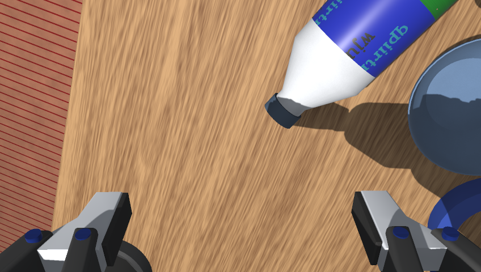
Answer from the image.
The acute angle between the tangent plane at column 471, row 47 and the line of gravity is 31 degrees.
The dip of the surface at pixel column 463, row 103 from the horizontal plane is 0 degrees.
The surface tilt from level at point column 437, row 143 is 58 degrees.
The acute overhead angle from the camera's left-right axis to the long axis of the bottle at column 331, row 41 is 50 degrees.
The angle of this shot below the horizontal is 66 degrees.
